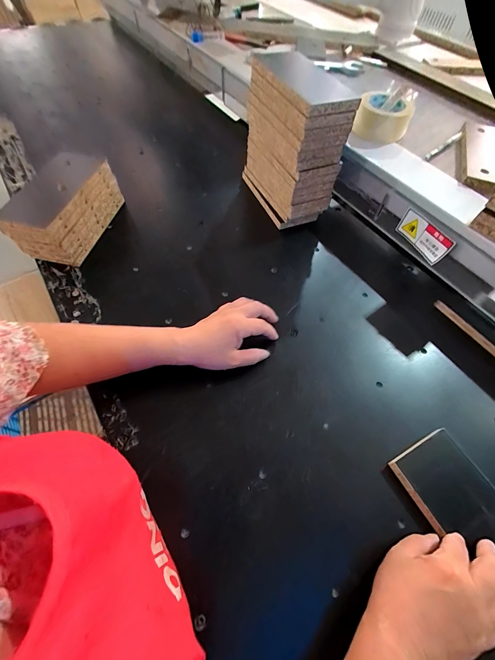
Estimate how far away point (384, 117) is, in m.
0.56
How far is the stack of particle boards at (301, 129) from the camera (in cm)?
55.4
